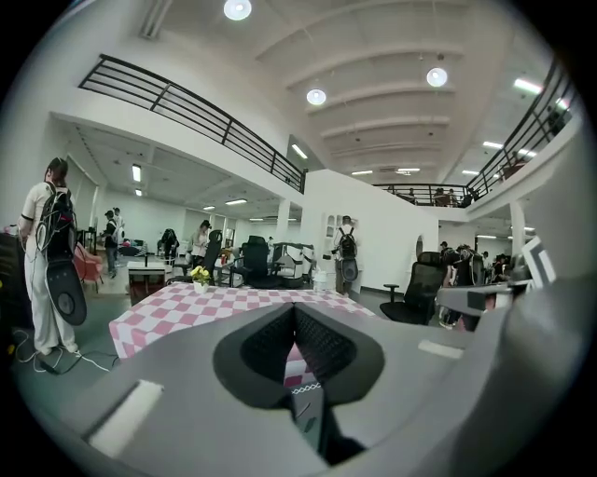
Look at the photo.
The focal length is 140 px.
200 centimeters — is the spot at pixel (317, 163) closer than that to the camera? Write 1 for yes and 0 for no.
0
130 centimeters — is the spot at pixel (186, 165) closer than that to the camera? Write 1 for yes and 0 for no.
0
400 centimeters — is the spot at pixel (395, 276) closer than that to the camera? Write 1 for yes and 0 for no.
1
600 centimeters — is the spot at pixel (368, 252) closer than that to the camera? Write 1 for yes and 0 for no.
1
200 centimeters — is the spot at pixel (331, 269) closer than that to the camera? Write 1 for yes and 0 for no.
0
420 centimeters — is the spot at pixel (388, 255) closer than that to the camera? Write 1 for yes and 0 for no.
1
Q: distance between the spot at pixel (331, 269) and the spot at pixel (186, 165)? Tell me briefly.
approx 402 centimeters
